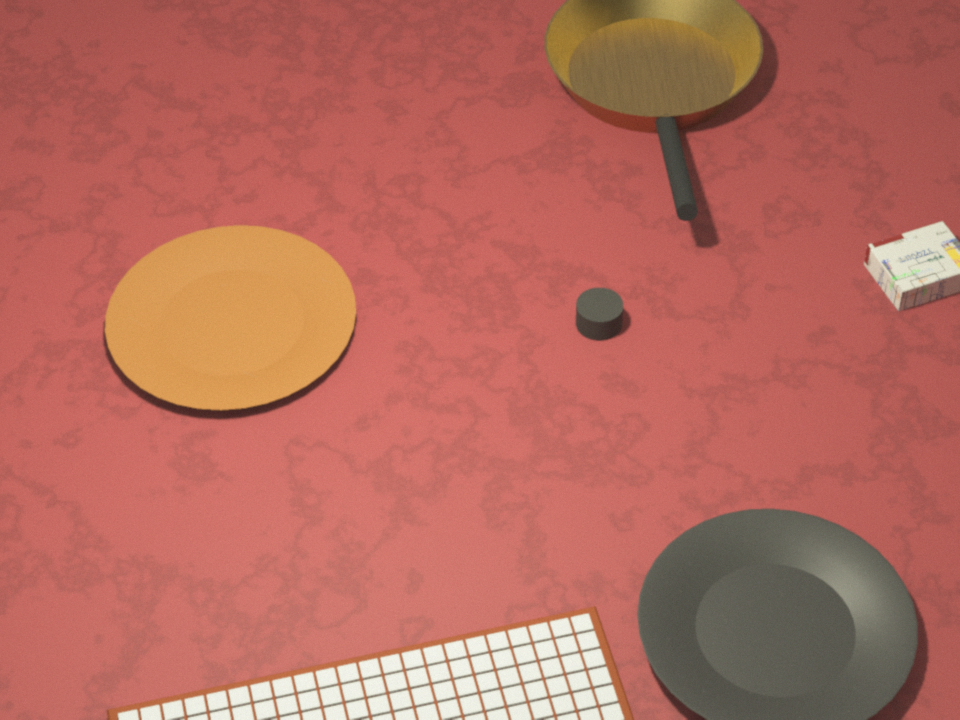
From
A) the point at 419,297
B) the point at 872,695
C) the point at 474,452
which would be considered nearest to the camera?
the point at 872,695

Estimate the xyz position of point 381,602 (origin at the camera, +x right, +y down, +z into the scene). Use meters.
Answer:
(-0.088, 0.217, 1.901)

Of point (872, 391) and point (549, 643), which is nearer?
point (549, 643)

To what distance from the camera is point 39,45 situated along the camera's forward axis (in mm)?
2415

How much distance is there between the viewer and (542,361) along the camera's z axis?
6.851 ft

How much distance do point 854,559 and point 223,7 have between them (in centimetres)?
102.2

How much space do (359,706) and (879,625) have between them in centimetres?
46.0

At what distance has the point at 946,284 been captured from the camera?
212.4cm

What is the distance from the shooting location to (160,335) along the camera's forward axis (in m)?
2.112

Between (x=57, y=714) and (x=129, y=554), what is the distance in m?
0.175

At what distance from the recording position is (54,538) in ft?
6.407

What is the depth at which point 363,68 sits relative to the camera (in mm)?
2381

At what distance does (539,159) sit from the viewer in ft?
7.478

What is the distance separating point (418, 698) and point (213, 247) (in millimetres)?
590

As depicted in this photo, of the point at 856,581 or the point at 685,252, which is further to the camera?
the point at 685,252

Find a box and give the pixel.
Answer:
(916, 265)

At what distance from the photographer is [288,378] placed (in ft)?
6.764

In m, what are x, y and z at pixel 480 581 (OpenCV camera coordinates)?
(0.000, 0.199, 1.914)
